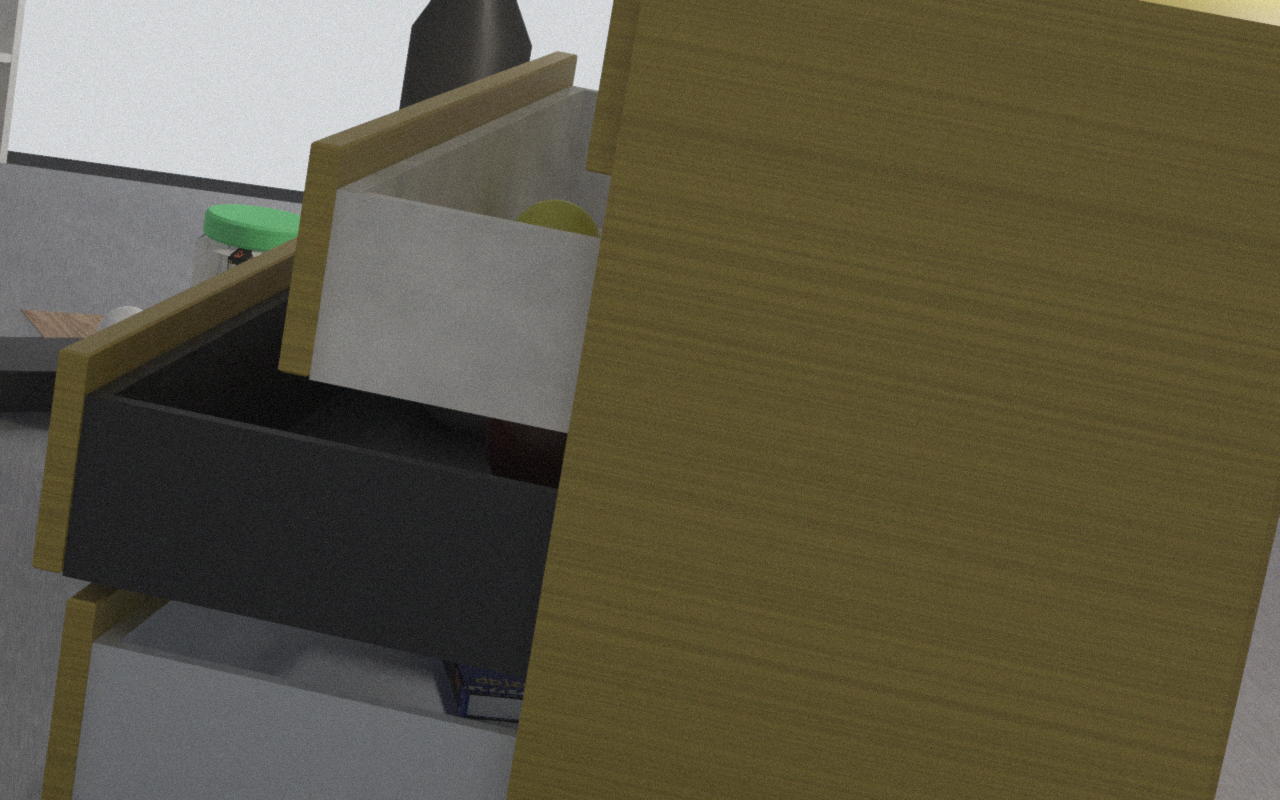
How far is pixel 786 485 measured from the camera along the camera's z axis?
104.1cm

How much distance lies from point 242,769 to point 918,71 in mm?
380

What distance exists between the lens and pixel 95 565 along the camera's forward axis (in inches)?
43.51

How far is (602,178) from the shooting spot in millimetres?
1495

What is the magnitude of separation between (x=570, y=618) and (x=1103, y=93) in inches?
10.89

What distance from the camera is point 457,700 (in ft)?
4.346

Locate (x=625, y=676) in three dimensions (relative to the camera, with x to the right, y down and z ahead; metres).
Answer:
(-0.005, 0.104, 1.066)

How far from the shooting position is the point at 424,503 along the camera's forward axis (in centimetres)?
107.7

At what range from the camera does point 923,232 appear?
1.014m

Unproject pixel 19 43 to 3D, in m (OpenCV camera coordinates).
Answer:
(-0.606, -0.348, 2.769)

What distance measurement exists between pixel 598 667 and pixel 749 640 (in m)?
0.059

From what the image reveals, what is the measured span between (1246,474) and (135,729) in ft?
1.444

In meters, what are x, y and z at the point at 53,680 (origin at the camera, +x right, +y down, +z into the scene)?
(-0.267, 0.128, 1.290)

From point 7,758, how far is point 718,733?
12.69 inches

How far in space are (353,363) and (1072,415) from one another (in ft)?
0.885

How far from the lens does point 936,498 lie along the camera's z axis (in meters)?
1.032

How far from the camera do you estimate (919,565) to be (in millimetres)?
1038

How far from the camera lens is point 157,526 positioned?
1.098 metres
